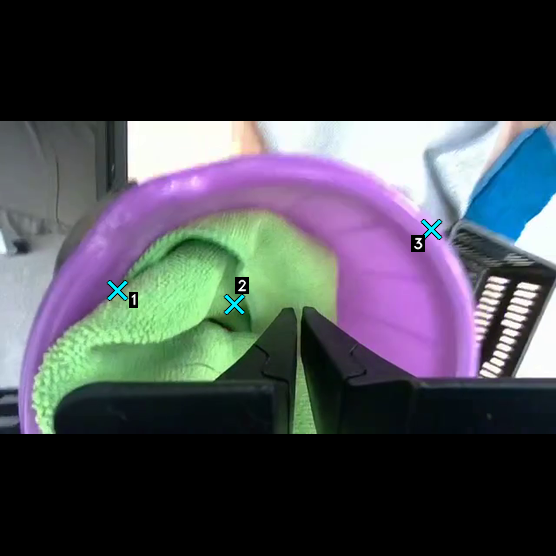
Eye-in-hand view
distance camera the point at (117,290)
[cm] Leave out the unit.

9.6

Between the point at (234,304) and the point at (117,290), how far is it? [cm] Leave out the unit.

5.0

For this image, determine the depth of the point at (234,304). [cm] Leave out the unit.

13.2

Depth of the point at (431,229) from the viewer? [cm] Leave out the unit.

10.9

